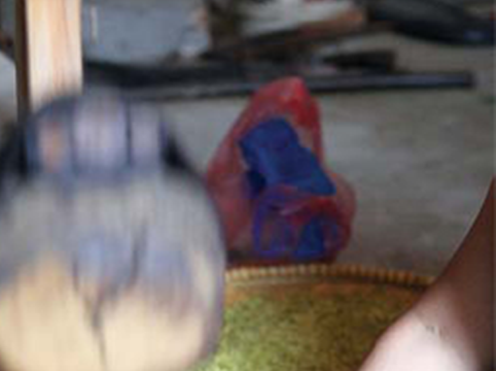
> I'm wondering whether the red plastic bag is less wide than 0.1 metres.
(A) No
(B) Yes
A
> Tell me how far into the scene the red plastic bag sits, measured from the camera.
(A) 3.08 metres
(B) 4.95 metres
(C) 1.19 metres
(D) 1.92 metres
A
